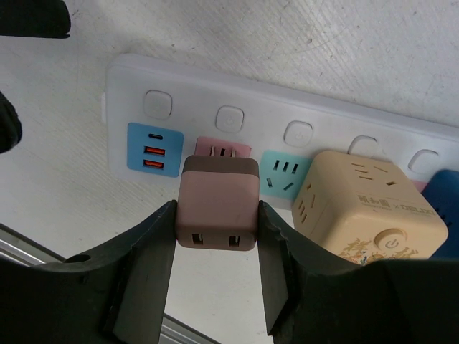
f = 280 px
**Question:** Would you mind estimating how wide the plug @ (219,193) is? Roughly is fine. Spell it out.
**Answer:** four centimetres

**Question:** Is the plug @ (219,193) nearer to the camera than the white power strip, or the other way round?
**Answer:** the plug

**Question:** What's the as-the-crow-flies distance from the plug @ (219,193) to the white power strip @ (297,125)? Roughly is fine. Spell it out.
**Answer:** six centimetres

